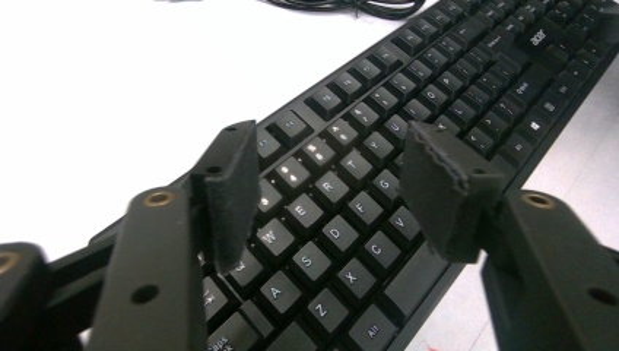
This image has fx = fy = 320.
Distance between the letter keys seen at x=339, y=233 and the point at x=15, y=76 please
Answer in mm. about 212 millimeters
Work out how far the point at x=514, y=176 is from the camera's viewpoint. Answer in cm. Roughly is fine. about 18 centimeters
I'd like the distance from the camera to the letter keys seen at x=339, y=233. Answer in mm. about 149 millimeters
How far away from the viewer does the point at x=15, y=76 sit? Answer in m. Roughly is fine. about 0.19 meters
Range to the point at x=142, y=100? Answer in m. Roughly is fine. about 0.19 meters
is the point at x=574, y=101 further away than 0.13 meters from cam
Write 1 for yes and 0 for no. 1
